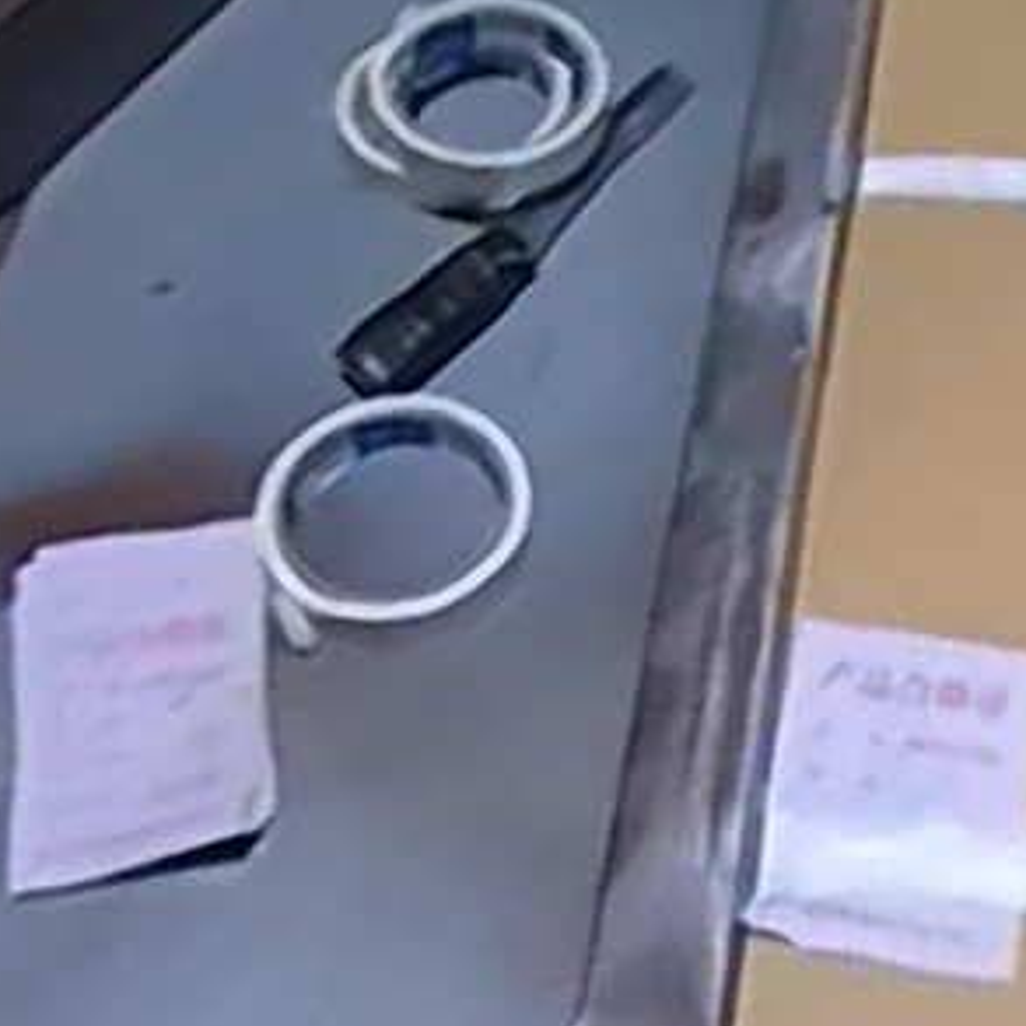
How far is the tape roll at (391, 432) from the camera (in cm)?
79.0
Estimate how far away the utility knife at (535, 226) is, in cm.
90.0
